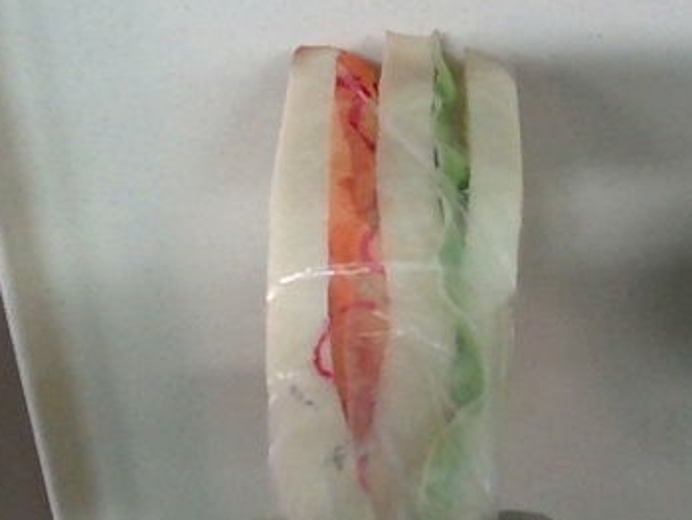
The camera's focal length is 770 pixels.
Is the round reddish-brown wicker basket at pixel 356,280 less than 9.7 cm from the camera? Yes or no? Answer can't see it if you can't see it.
can't see it

Is it more than 14 cm from the camera to the point at 230,384? Yes or no?
Yes

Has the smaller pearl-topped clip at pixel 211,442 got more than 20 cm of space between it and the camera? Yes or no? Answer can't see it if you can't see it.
can't see it

I'd like the distance from the camera to the point at 584,370.
20.8 cm

Find the sandwich and give the pixel. Answer can't see it if you can't see it.
390,345

